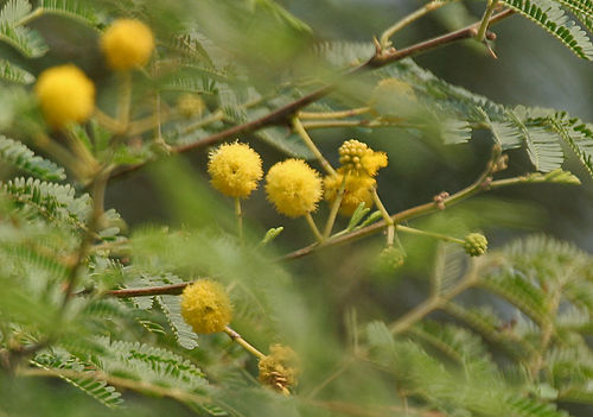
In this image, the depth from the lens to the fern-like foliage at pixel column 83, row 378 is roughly 29 cm.
